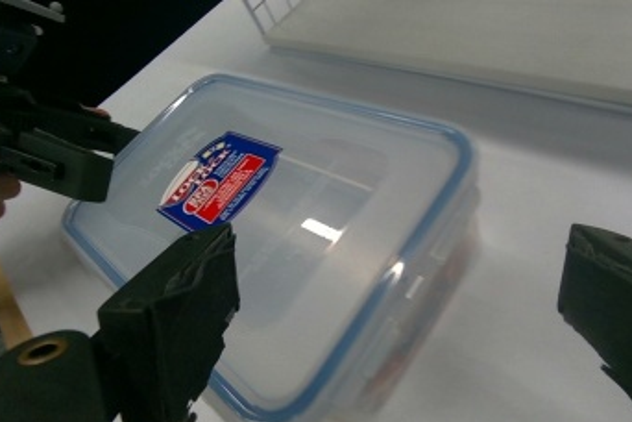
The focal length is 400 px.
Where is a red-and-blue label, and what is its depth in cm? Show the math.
Position in the image: (218, 180)
Endpoints: (180, 227), (253, 138)
Size in the image = sqrt((253 - 180)**2 + (227 - 138)**2) = 115 px
Real size ~ 5.5 cm
Distance = focal length * real size / size in the image = 400 * 5.5 / 115 = 19.1 cm
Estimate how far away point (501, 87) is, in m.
0.252
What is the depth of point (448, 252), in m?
0.202
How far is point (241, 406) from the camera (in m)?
0.132
